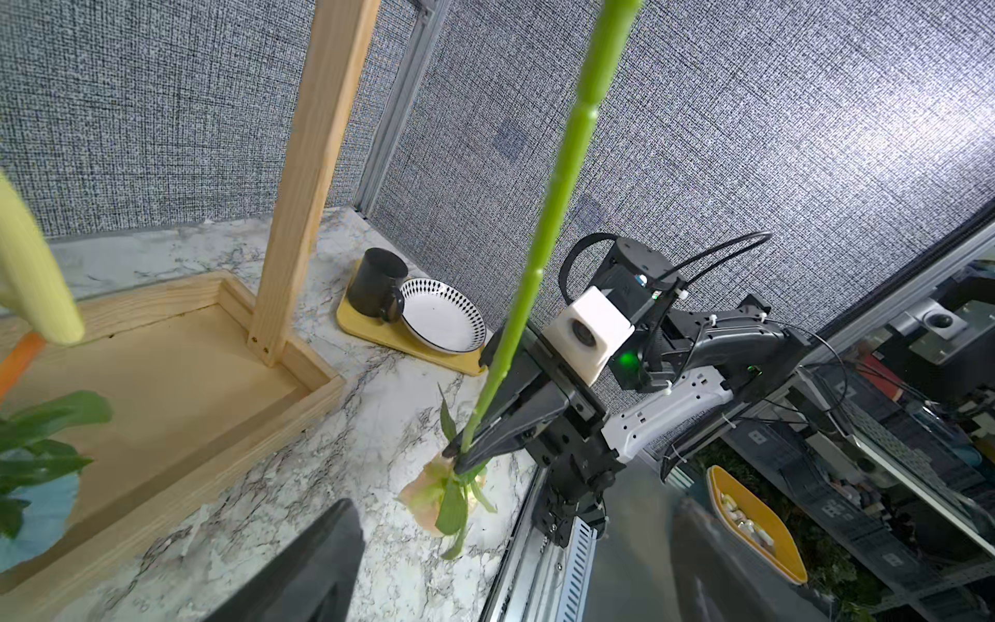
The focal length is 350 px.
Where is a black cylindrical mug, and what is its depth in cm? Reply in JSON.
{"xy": [374, 294], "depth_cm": 61.7}
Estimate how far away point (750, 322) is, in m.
0.472
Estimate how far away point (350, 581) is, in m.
0.090
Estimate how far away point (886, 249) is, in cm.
59.9
